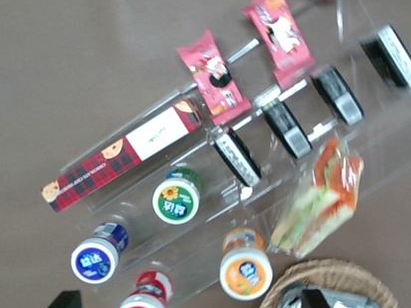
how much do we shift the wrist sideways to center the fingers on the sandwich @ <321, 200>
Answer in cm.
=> right by 10.7 cm
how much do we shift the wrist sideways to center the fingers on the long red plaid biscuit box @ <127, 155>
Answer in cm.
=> left by 11.4 cm
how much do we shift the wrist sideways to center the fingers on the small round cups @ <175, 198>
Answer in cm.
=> left by 4.3 cm
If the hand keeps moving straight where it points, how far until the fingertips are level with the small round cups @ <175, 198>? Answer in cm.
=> 29.7 cm
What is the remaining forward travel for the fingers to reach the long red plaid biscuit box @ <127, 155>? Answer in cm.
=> 35.5 cm
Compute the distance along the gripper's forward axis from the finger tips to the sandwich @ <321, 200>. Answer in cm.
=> 21.4 cm
